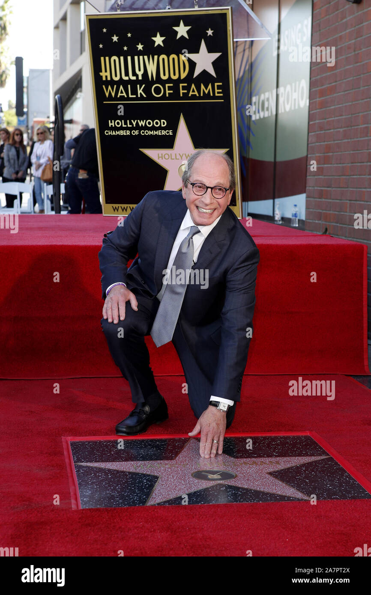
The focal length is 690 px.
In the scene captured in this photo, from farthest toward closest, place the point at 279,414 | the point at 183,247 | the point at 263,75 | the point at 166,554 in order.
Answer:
the point at 263,75 > the point at 279,414 > the point at 183,247 > the point at 166,554

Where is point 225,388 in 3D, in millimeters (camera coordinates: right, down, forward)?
(144, 331, 2512)

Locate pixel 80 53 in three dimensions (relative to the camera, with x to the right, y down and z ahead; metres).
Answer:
(-3.74, -8.72, 24.67)

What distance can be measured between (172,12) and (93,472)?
10.3 ft

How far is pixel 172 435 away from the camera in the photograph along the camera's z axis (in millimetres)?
2969

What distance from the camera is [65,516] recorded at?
7.06ft

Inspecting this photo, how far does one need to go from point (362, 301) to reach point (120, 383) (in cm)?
144

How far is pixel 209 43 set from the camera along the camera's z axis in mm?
4477

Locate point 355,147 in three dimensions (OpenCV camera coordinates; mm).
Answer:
(1257, -1114, 5105)

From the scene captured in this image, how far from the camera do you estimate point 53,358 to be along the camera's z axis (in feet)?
12.5

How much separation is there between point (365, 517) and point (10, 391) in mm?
2044

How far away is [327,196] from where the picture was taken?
5648 millimetres

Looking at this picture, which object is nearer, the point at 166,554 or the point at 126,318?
the point at 166,554

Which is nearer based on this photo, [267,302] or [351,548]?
[351,548]

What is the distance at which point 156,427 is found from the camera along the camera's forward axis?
3.08m

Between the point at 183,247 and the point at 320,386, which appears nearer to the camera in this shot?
the point at 183,247

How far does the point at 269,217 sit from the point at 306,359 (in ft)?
14.8

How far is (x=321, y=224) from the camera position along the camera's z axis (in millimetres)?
5789

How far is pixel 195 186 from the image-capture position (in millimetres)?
2646

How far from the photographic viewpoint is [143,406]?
9.89 feet

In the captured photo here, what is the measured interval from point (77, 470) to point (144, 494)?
12.8 inches

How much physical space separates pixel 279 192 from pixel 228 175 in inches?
206

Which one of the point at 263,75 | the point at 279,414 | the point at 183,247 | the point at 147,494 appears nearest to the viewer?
the point at 147,494
